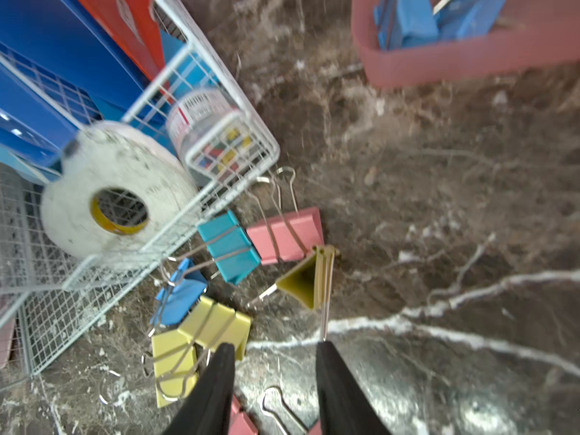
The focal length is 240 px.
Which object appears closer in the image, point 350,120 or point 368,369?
point 368,369

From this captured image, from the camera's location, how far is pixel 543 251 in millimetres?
144

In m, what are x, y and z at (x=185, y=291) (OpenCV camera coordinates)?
(-0.089, 0.058, 0.199)

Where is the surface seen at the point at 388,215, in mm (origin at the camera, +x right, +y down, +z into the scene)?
(67, -1, 172)

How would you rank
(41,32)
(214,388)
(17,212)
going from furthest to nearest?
1. (17,212)
2. (41,32)
3. (214,388)

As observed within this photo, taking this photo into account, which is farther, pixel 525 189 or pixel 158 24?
pixel 158 24

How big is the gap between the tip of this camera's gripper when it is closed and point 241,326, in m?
0.102

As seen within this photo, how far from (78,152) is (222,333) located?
15.9 cm

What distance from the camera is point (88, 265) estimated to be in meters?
0.165

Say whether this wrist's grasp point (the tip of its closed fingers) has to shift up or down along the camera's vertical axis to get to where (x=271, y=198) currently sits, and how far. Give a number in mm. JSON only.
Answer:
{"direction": "up", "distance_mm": 66}

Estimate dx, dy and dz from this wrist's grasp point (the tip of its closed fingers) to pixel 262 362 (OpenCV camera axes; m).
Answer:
(-0.015, 0.054, 0.094)

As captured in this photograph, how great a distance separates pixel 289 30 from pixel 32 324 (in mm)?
449

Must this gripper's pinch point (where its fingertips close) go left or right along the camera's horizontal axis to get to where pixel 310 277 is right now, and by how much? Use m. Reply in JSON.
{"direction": "right", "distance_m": 0.018}

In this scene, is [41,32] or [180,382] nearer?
[41,32]

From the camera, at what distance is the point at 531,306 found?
14.3 centimetres

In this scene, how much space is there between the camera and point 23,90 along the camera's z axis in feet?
0.458

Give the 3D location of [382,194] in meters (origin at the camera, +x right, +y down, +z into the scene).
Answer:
(0.063, -0.015, 0.175)

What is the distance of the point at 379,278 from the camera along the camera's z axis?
0.555ft

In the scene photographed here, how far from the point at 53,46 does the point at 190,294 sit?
0.194 metres

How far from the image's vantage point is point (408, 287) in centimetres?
16.3

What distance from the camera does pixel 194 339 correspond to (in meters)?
0.179

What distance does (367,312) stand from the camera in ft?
0.554

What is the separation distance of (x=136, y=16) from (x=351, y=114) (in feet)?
0.837

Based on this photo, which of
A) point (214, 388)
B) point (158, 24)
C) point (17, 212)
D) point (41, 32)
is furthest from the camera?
point (158, 24)

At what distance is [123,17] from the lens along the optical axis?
0.685 feet

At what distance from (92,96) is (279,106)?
0.503ft

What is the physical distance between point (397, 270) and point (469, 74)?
12.7cm
